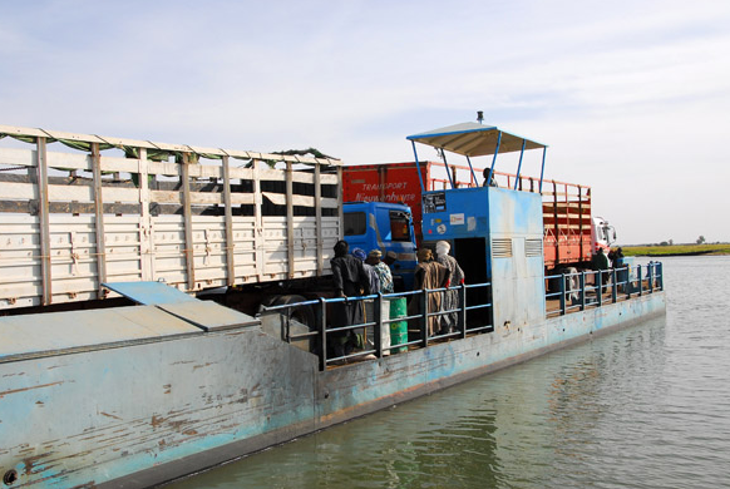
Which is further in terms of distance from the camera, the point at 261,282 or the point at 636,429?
the point at 261,282

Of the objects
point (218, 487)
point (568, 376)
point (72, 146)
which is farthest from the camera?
point (568, 376)

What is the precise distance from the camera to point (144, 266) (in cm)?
815

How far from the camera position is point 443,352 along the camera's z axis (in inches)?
408

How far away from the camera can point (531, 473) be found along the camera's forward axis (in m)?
6.95

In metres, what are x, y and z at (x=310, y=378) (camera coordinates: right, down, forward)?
(-0.64, 1.58, 7.75)

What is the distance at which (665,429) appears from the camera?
27.8ft

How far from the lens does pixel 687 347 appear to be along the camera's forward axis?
15.0 metres

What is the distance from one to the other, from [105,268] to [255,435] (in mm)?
2640

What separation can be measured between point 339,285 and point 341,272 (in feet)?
0.84

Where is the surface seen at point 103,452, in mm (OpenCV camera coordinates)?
(-2196, 1743, 5521)

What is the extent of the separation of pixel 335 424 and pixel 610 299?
12.8m

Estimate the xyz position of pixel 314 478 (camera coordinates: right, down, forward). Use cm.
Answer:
(-52, 238, 669)

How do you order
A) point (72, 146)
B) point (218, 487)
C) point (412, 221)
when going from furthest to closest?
point (412, 221) > point (72, 146) > point (218, 487)

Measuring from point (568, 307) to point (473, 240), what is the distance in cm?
333

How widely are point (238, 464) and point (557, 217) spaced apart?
1505 centimetres

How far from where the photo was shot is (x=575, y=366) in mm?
12555

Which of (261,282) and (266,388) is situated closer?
(266,388)

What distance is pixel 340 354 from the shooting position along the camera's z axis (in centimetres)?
874

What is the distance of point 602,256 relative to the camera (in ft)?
58.1

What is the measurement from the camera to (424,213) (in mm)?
12345

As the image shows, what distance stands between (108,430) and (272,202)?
5.31m

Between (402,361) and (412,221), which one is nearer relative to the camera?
(402,361)
